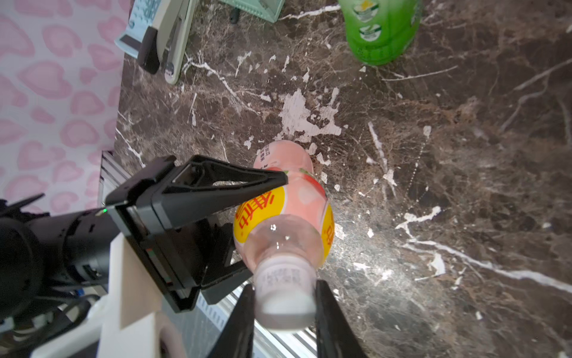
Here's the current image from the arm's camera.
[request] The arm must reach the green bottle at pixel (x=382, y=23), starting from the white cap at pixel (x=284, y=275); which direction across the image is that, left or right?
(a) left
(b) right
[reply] (b) right
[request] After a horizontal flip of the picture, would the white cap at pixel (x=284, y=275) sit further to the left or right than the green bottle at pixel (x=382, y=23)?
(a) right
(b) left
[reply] (a) right
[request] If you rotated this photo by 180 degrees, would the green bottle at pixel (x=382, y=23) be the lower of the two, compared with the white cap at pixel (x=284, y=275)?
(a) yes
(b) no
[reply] (a) yes
